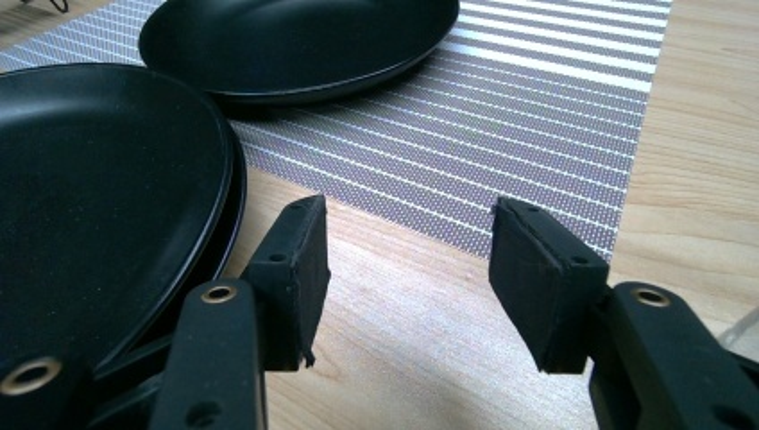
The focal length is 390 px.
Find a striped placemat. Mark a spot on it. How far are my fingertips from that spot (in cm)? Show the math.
Where the fingertips would meet: pixel (409, 237), depth ≈ 11.2 cm
Striped placemat: pixel (512, 119), depth ≈ 21.4 cm
Forward = object depth - fingertip depth = 21.4 - 11.2 = 10.2 cm
Right of the fingertips ≈ 6.5 cm
Down from the fingertips ≈ -5.9 cm
Total distance = √(forward² + right² + down²) = √(10.2² + 6.5² + (-5.9)²) = 13.5 cm
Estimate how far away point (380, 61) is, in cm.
24.8
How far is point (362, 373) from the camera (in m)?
0.13
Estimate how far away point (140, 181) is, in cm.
17.5
